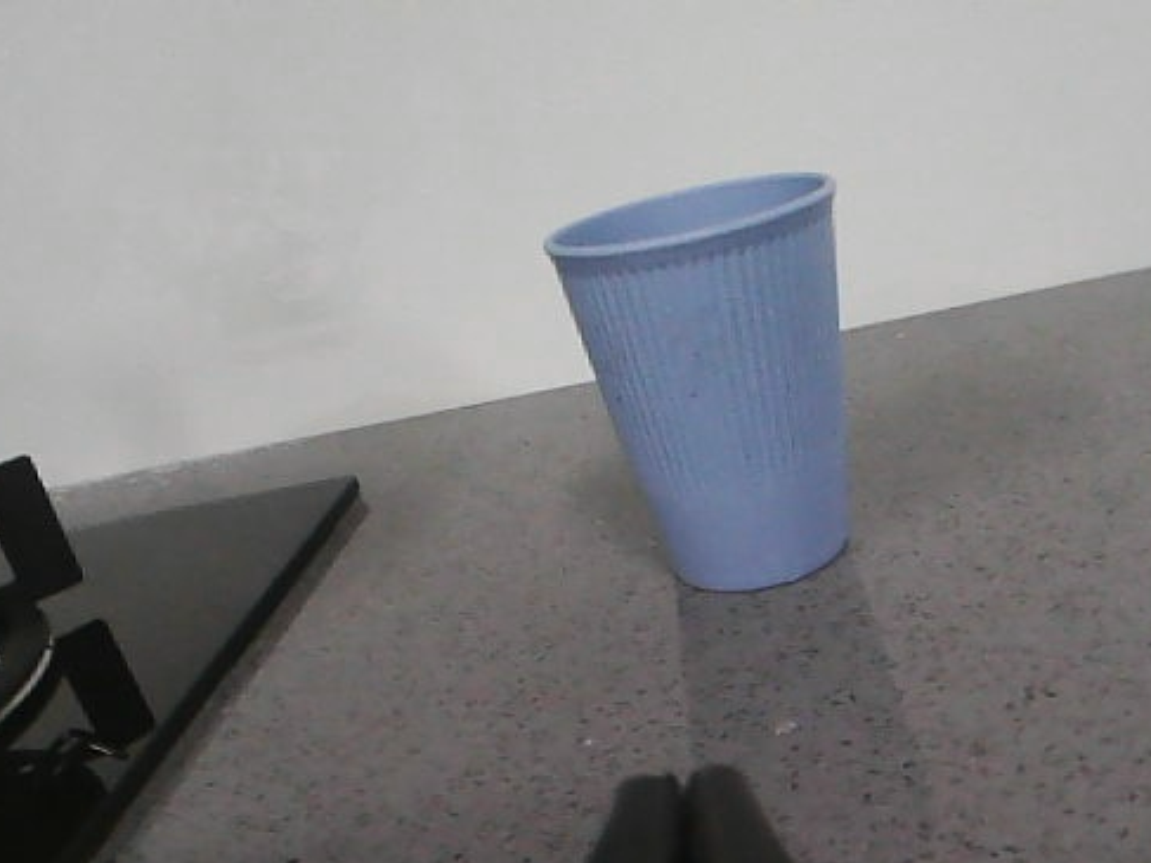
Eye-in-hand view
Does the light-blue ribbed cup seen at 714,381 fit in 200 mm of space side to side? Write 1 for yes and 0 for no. 1
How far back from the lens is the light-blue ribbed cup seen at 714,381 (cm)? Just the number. 30.0
